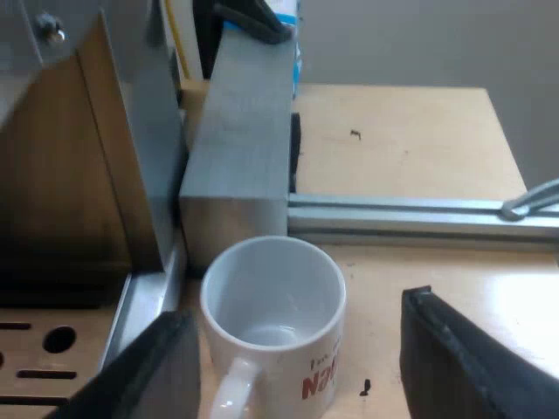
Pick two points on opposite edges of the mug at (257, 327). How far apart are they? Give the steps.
Physical size ~ 7.6 cm
Edges: (203, 327), (342, 327)
Size in the image = 342 - 203 = 139 px
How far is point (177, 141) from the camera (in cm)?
40.2
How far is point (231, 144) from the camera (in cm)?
41.6
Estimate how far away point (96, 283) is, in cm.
34.8
